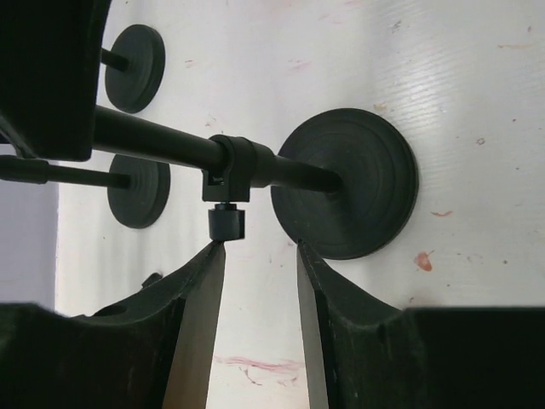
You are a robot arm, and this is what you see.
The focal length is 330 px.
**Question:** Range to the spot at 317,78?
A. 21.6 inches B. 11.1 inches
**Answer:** B

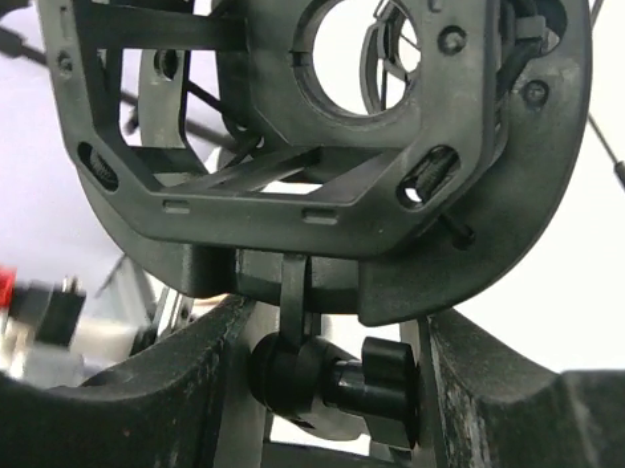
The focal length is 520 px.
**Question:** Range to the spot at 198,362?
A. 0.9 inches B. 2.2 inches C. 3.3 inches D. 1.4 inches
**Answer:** C

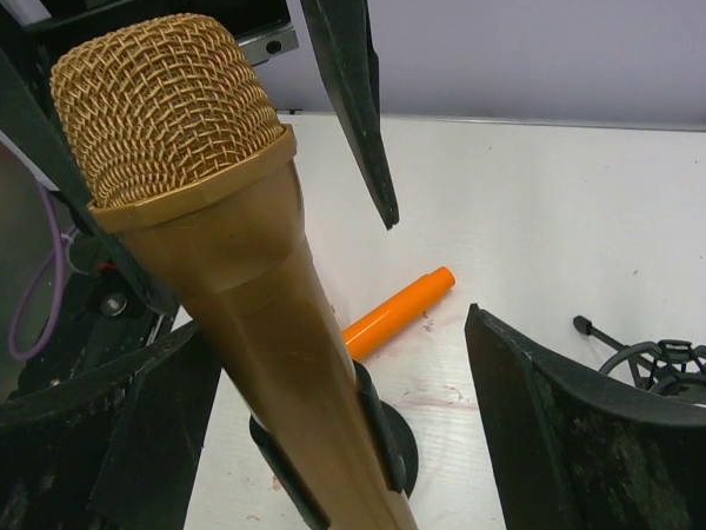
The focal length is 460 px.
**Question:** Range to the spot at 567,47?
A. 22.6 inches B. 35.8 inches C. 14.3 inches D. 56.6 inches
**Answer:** A

